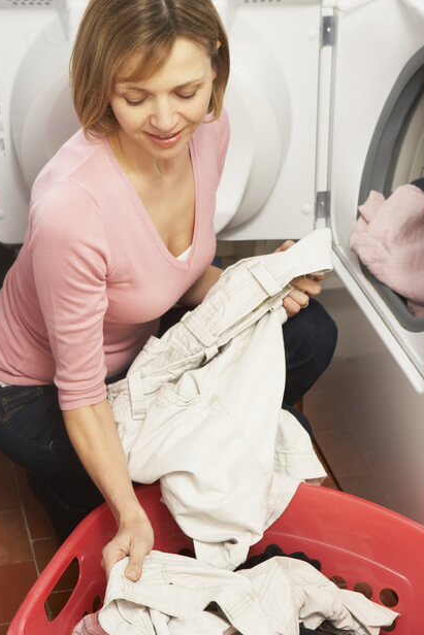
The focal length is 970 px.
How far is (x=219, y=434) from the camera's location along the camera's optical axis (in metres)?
1.58

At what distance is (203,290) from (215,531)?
53 cm

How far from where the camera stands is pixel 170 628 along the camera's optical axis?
1.41 metres

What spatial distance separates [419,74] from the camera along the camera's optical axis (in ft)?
6.29

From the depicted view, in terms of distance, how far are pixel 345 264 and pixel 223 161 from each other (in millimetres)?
377

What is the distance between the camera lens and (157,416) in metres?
1.63

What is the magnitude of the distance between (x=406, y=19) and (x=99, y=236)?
741mm

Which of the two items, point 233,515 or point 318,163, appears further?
point 318,163

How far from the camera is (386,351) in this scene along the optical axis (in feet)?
5.99

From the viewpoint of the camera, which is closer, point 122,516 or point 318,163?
point 122,516

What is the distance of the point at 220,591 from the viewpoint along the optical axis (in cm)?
144

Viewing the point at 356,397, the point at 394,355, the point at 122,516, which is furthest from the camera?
the point at 356,397

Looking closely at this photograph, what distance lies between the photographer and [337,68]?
81.7 inches

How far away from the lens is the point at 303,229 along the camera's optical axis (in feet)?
7.30

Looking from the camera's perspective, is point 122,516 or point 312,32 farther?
point 312,32

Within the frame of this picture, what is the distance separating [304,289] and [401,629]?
61 cm

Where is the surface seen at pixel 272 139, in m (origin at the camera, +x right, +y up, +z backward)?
(0.13, 0.38, -2.10)

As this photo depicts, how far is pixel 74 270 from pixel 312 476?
562 millimetres

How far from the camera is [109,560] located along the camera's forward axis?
1.44 meters

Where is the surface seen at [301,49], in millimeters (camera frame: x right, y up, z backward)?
(190, 567, -2069)

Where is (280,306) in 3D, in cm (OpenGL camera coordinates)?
(12, 2, -175)

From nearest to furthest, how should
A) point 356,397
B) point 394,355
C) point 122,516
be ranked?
point 122,516
point 394,355
point 356,397

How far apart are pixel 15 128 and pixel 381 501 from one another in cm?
109
